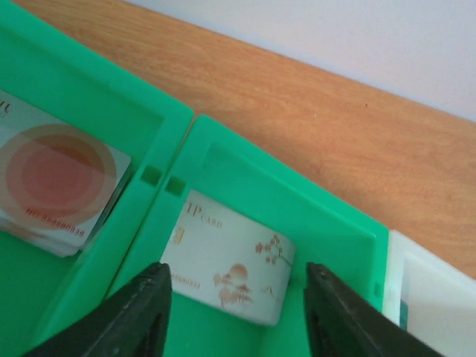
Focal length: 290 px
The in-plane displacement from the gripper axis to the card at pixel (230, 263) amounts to 0.2 in to the left and 2.0 in down.
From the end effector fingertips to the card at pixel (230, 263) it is 3.1 in.
